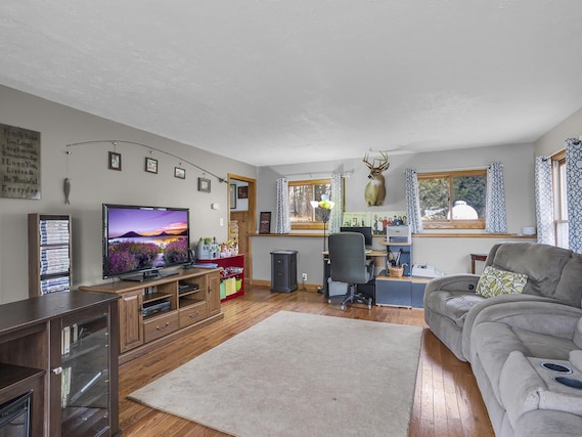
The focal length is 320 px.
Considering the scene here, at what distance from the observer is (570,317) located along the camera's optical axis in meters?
2.07

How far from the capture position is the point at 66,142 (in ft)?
9.94

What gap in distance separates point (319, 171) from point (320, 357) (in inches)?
141

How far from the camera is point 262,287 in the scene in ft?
20.0

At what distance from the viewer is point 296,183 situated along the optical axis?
19.8 feet

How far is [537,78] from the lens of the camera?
8.10 feet

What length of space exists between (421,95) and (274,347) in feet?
8.81

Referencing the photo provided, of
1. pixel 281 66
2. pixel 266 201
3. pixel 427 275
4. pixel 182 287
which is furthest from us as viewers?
pixel 266 201

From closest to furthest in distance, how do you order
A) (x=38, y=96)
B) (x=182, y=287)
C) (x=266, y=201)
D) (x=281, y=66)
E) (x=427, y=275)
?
(x=281, y=66), (x=38, y=96), (x=182, y=287), (x=427, y=275), (x=266, y=201)

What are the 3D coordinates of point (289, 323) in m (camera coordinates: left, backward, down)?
(0.01, -3.84, 1.26)

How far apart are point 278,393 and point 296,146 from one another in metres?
3.30

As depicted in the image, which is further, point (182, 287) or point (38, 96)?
point (182, 287)

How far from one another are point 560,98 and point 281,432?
355 centimetres

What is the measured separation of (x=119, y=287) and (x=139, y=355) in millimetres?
664

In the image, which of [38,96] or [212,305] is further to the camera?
[212,305]

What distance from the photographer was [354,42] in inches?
77.2

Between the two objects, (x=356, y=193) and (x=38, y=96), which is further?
(x=356, y=193)

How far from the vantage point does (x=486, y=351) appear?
1.85 meters

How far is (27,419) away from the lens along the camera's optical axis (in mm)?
1407

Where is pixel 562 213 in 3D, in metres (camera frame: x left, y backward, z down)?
(-3.31, -3.91, -0.06)

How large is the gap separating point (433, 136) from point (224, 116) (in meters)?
2.65

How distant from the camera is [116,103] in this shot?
2.98 m

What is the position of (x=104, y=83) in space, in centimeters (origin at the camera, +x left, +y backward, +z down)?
(146, -254, -106)
